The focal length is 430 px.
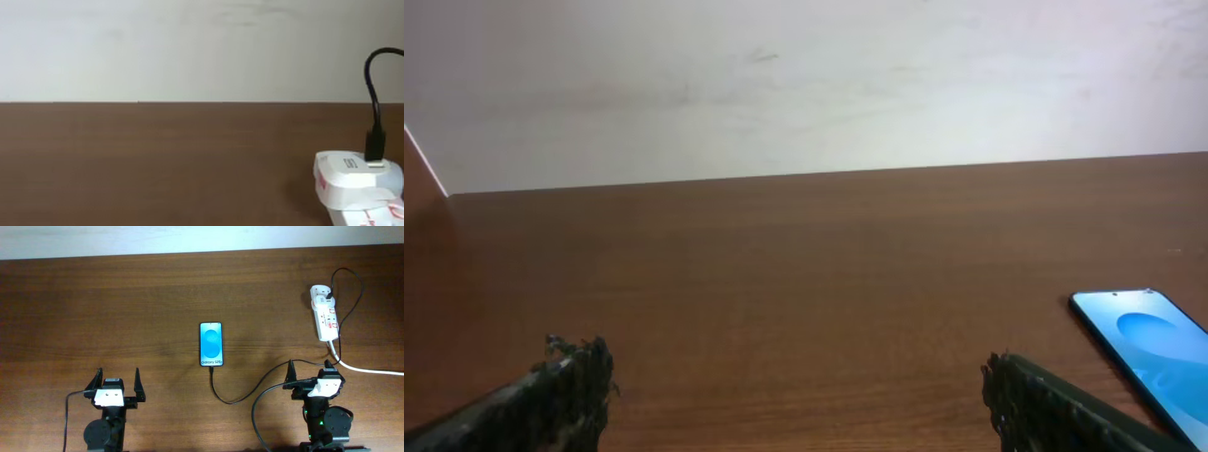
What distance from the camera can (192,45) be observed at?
0.602m

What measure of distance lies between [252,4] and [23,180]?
1.166 feet

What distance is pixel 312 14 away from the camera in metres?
0.584

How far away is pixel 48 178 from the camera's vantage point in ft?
1.473

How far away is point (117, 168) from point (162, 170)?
0.163ft

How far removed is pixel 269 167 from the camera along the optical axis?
47.1cm

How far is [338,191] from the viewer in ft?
1.147

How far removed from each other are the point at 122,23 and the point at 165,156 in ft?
0.676

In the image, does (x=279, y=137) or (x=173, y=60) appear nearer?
(x=279, y=137)

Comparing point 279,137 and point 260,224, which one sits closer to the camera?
point 260,224

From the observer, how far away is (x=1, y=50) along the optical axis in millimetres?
603

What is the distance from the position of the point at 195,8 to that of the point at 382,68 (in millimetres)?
279

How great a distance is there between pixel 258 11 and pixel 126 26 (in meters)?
0.178

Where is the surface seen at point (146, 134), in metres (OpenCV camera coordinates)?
(-0.069, 0.027, 0.541)

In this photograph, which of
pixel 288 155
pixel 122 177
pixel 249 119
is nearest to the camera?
pixel 122 177

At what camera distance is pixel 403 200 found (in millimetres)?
413

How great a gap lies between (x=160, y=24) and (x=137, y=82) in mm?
90

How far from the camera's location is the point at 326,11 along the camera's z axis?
0.583 meters

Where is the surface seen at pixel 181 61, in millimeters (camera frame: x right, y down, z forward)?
(-27, -71, 611)

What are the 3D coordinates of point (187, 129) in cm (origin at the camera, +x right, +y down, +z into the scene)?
(-1.8, 2.1, 55.7)

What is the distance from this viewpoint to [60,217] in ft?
1.282

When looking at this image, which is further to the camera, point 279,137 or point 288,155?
point 279,137

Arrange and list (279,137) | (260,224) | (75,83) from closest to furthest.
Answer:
(260,224), (279,137), (75,83)
